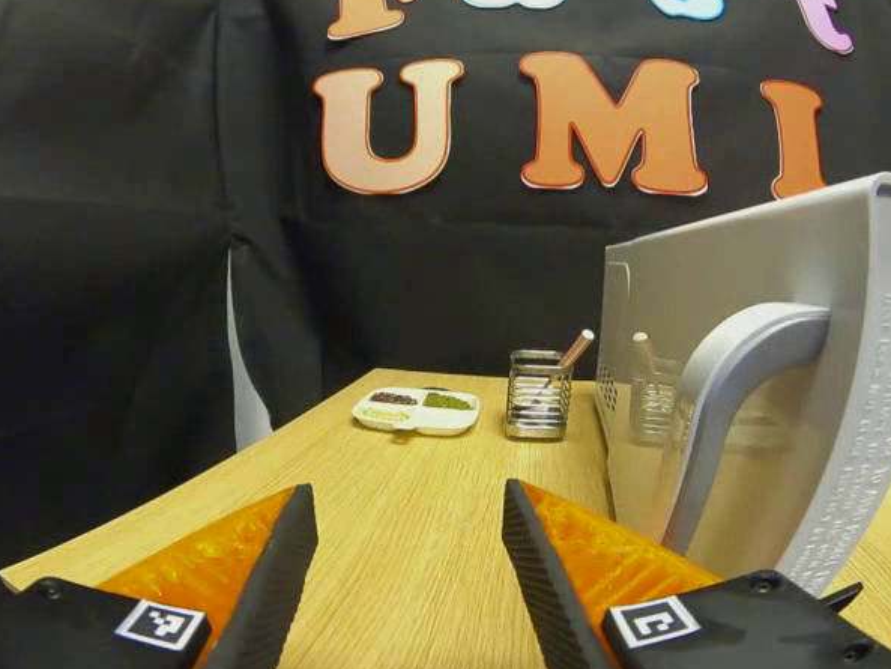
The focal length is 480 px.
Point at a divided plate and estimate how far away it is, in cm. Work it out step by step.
Pixel: (415, 409)
Edges: (352, 408), (480, 413)
Span in pixels = √((480 − 352)² + (413 − 408)²) = 128 px
Physical span ≈ 17.1 cm
Depth = focal length × physical span / span in pixels = 480 × 17.1 / 128 = 64.1 cm
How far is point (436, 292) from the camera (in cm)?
96.3
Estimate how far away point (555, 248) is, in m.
0.876
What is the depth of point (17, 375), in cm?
52.0
